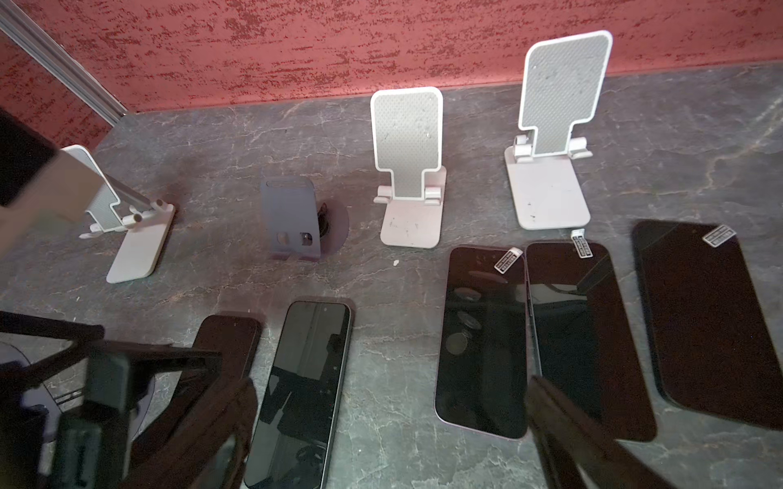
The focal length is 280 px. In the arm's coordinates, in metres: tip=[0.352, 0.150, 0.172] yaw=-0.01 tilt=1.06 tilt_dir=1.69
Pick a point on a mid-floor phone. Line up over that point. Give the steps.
Mid-floor phone: pixel (297, 415)
Spot straight below the gripper: (431, 419)
Offset right in the image: about -0.115 m
Offset up in the image: about 0.002 m
Image right, in the arm's axes = (cos(yaw), sin(yaw)) = (cos(-0.01), sin(-0.01)) = (1.000, -0.010)
Image up, in the arm's axes = (-sin(yaw), cos(yaw)) = (0.010, 1.000)
Move = offset right * image right + offset up * image up = -0.115 * (1.000, -0.010) + 0.002 * (0.010, 1.000) = (-0.115, 0.003) m
Target = tip + move = (0.352, 0.150) + (-0.115, 0.003) = (0.237, 0.153) m
Distance to move = sqrt((-0.115)^2 + 0.003^2) = 0.115 m
Lined up already (within 0.02 m)? 0.115 >= 0.02, so no
